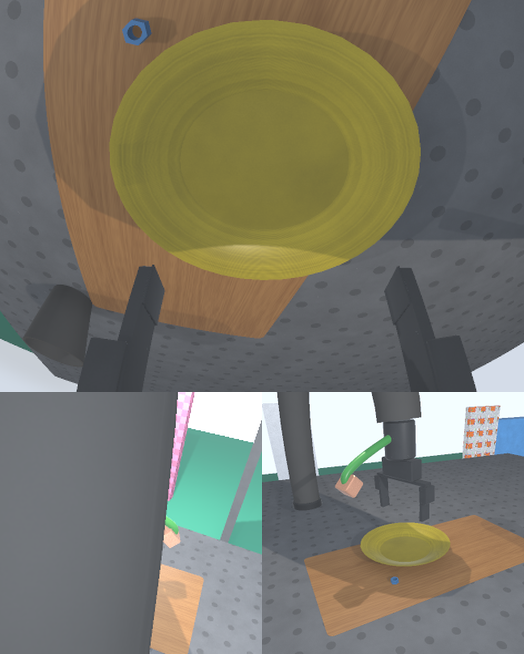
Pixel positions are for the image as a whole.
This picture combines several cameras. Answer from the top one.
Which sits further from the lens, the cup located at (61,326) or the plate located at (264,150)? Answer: The cup.
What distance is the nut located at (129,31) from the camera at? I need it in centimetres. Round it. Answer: Roughly 13 centimetres.
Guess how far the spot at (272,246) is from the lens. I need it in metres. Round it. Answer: Roughly 0.23 metres.
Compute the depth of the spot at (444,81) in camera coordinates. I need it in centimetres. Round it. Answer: Roughly 15 centimetres.
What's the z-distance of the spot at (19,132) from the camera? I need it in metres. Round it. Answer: Roughly 0.17 metres.
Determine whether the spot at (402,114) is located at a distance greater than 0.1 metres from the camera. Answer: Yes.
